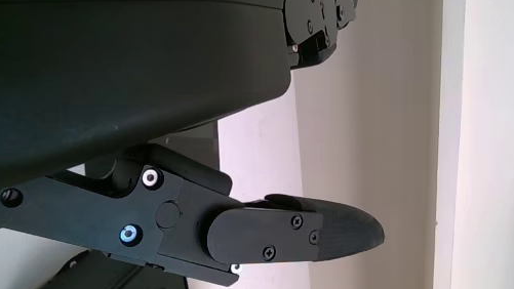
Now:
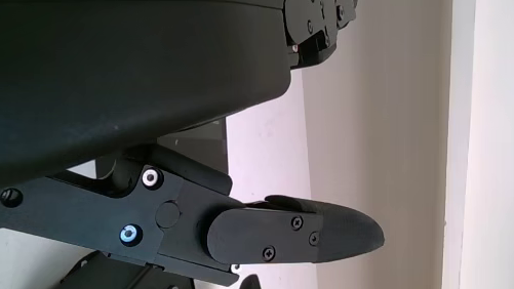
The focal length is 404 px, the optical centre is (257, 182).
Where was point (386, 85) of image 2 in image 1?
[378, 86]
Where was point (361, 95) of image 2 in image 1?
[353, 96]
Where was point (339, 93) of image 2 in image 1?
[331, 94]
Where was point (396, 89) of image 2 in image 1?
[388, 90]
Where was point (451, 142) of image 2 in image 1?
[443, 143]
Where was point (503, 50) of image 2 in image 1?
[493, 51]
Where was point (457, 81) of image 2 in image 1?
[448, 82]
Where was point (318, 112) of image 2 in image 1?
[311, 112]
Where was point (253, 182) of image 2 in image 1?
[245, 182]
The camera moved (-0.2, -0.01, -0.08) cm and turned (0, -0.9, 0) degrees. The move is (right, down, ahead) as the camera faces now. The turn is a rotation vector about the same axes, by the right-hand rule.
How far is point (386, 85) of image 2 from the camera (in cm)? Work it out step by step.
Same point in image 1: (378, 86)
Lens distortion: small
Corrected for the turn = (378, 86) rotated by (0, 0.9, 0) degrees = (385, 86)
Parallax in x = 385 − 386 = -1 px, too small to triangulate
Estimated depth ≈ 46.4 cm
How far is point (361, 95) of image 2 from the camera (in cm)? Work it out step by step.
Same point in image 1: (353, 96)
Lens distortion: small
Corrected for the turn = (353, 96) rotated by (0, 0.9, 0) degrees = (360, 96)
Parallax in x = 360 − 361 = -1 px, too small to triangulate
Estimated depth ≈ 48.1 cm
